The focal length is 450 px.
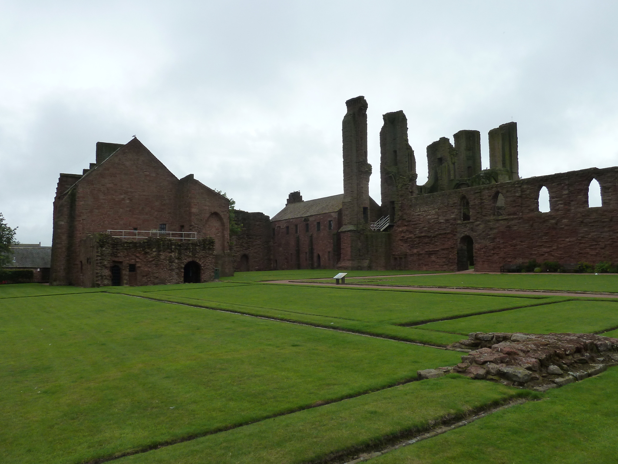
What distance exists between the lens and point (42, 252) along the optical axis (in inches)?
2203

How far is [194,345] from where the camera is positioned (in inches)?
349

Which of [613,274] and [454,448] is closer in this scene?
[454,448]

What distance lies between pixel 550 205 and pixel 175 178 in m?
30.2

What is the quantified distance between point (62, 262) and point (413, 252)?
30154mm

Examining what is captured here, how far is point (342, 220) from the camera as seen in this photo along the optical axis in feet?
184

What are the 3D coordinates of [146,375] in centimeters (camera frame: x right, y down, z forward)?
(-243, 214, 676)

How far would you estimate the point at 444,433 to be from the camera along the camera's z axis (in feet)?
14.7

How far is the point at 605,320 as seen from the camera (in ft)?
33.4

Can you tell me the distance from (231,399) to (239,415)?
1.94ft

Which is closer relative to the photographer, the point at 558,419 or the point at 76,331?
the point at 558,419

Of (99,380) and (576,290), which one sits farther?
(576,290)

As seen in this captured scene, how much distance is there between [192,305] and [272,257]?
5008 cm

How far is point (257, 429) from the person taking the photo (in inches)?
181

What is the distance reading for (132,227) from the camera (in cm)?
3723

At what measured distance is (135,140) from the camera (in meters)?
37.5

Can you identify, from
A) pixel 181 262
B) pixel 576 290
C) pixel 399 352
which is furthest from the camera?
pixel 181 262

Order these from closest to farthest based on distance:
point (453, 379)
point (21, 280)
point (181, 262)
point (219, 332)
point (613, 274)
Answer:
1. point (453, 379)
2. point (219, 332)
3. point (613, 274)
4. point (181, 262)
5. point (21, 280)

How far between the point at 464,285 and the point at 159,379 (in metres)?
17.9

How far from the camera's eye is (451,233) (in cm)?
3918

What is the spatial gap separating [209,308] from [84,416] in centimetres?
1032

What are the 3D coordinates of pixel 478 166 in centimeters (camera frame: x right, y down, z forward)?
(2003, -773, 5290)

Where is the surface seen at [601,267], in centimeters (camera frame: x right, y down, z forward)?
(1859, 226, 2843)
